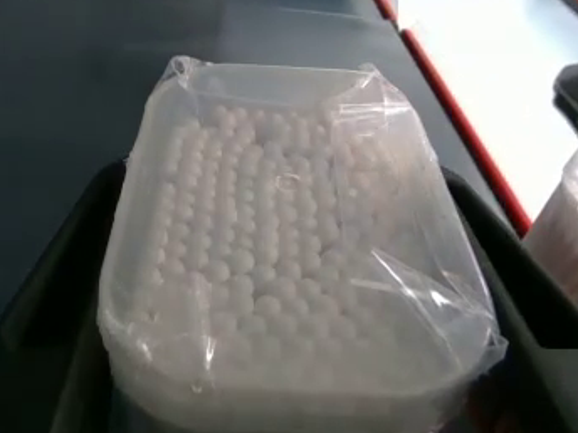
Taking the spot at <108, 126> as the closer one, how much farther is the spot at <68, 44>? Don't use digits.
six centimetres
Is the spot at <19, 213> at a shallower depth than the spot at <236, 36>?
yep
Camera-to-spot at <187, 20> range? Don't use digits.
thirty-six centimetres
Find the distance between the spot at <573, 279> and the camera. Don't use digits.
sixteen centimetres
